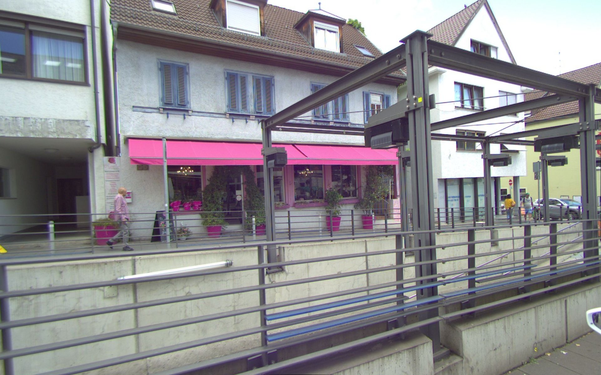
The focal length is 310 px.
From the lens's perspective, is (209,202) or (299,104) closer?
(299,104)

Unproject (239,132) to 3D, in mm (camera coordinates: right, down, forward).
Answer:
(-2439, -2133, 11928)

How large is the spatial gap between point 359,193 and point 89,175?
35.1 ft

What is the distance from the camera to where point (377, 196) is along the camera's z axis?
14105 mm

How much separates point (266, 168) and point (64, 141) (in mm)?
8386

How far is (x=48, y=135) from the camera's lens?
8.37 metres

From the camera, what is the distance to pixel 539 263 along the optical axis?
866cm

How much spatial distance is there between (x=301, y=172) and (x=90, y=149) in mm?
8852

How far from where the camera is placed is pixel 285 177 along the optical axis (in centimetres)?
1288

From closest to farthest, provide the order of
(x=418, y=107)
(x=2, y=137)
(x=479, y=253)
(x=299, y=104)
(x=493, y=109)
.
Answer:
1. (x=418, y=107)
2. (x=299, y=104)
3. (x=493, y=109)
4. (x=479, y=253)
5. (x=2, y=137)

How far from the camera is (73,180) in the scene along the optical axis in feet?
67.1

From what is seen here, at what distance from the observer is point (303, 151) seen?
474 inches

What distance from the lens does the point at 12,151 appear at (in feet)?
35.1

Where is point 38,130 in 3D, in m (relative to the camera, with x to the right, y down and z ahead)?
(-7.05, -1.53, 8.23)

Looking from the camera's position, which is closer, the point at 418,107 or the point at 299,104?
the point at 418,107

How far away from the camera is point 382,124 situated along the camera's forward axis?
8.11 feet

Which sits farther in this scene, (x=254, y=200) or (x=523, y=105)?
(x=254, y=200)

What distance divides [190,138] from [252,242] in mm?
4350

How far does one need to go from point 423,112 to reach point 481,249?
260 inches

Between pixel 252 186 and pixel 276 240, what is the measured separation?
2661 millimetres

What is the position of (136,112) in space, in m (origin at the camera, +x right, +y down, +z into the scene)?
(-5.51, -2.45, 10.24)

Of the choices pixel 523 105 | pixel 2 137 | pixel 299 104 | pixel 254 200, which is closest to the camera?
pixel 299 104

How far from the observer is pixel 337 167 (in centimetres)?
1697
